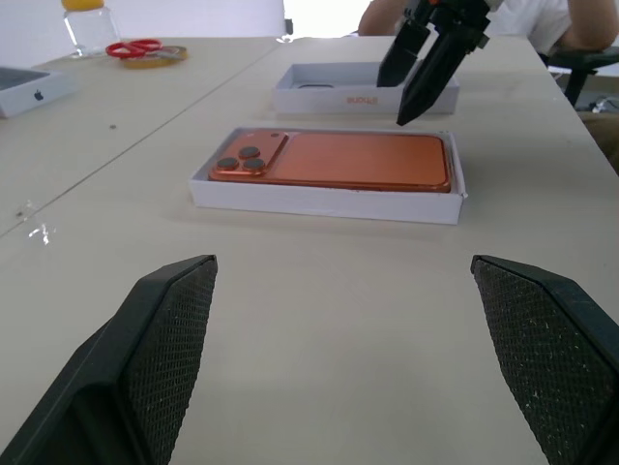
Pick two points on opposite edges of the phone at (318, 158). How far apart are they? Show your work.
Real size ≈ 15.6 cm
Endpoints: (219, 155), (449, 164)
Size in pixels = √((449 − 219)² + (164 − 155)²) = 230 px
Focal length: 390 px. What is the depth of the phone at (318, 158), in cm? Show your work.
Depth = focal length × real size ÷ size in pixels = 390 × 15.6 ÷ 230 = 26.5 cm
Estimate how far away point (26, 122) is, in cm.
42.9
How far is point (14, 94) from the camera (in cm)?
44.7
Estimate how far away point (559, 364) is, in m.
0.07
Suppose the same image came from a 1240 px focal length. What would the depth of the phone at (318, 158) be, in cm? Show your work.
Depth = focal length × real size ÷ size in pixels = 1240 × 15.6 ÷ 230 = 84.1 cm
